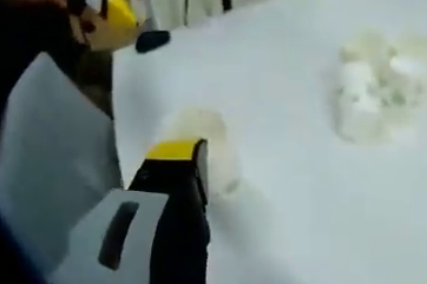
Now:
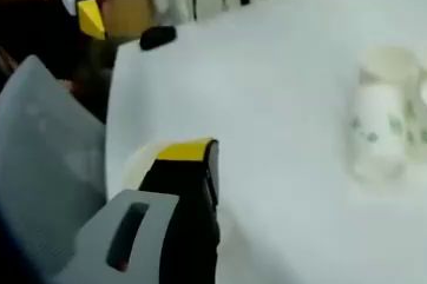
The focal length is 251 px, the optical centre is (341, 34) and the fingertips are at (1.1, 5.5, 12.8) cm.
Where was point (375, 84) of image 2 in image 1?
[356, 74]
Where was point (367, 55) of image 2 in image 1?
[346, 50]
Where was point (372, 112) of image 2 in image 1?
[354, 98]
